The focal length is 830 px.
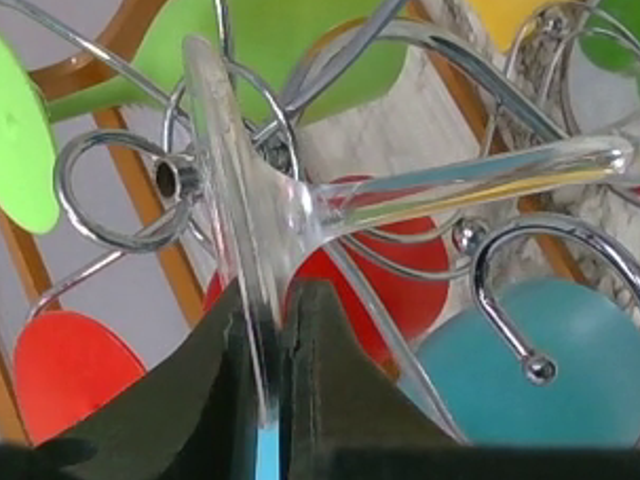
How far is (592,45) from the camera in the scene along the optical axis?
0.453 metres

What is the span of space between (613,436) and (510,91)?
12.9 centimetres

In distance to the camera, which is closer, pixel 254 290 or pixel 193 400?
pixel 193 400

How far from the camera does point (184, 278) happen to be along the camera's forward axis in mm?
531

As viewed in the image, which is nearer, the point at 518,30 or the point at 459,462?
the point at 459,462

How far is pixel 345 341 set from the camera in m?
0.111

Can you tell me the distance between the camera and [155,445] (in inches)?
3.07

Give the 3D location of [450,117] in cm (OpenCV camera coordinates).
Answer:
(8.8, -8.3, 55.3)

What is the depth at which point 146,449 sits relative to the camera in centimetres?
7.6

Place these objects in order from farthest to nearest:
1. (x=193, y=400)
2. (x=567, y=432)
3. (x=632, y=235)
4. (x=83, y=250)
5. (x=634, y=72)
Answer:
(x=83, y=250) > (x=632, y=235) > (x=634, y=72) > (x=567, y=432) > (x=193, y=400)

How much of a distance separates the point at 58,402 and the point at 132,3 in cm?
28.9

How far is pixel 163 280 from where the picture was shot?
0.781 metres

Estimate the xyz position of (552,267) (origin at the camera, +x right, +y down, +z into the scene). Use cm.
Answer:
(14.1, 1.6, 50.3)

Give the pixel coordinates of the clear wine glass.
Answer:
(482, 180)

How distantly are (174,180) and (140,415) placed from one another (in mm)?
131

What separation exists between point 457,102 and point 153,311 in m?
0.391

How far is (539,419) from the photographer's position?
0.266 m

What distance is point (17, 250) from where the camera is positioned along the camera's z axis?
382mm
